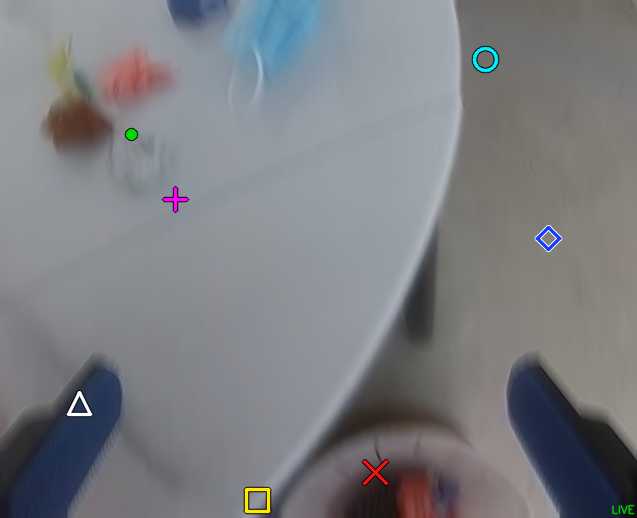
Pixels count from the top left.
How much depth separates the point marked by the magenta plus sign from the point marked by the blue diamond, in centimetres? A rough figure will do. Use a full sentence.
Depth-wise, the point marked by the blue diamond exceeds the point marked by the magenta plus sign by 72 cm.
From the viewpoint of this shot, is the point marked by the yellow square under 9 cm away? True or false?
false
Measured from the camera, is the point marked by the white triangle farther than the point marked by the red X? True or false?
false
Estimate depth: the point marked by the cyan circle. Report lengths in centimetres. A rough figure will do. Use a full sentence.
Relative to the camera, the point marked by the cyan circle sits at a depth of 127 cm.
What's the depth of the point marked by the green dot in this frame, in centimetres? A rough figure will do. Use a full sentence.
Looking through the camera, the point marked by the green dot is about 33 cm away.
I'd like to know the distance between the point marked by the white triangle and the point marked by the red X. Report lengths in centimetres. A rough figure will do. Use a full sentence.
The straight-line distance between the point marked by the white triangle and the point marked by the red X is 52 cm.
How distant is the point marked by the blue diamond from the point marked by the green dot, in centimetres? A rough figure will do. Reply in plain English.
Straight-line distance, the point marked by the green dot to the point marked by the blue diamond: 97 cm.
